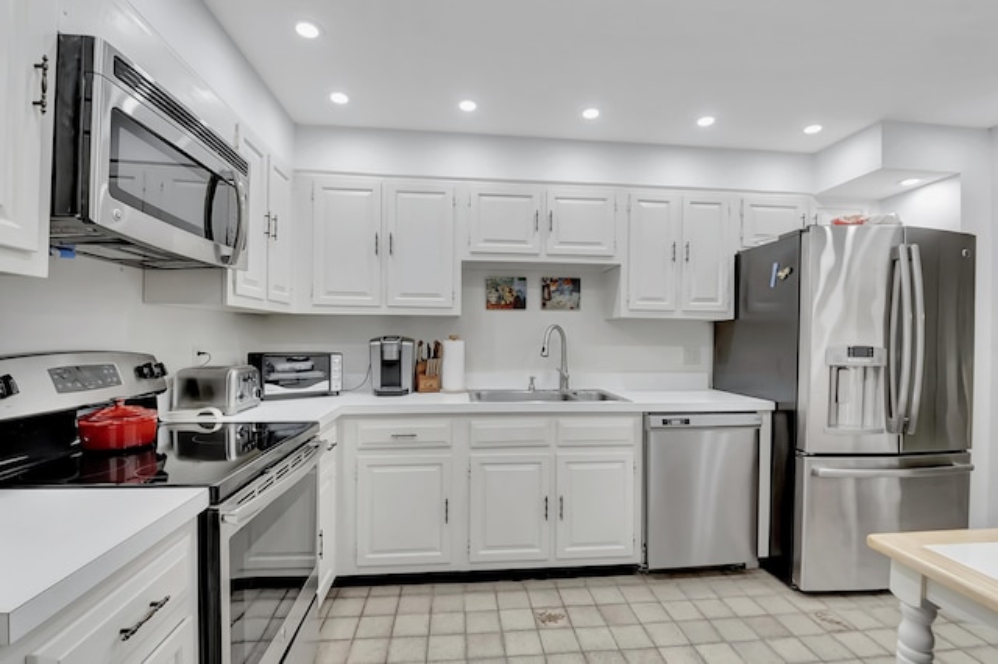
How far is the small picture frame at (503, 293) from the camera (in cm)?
318.0
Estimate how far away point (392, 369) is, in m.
2.762
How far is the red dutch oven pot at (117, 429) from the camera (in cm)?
144.0
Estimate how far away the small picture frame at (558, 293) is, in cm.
322.9
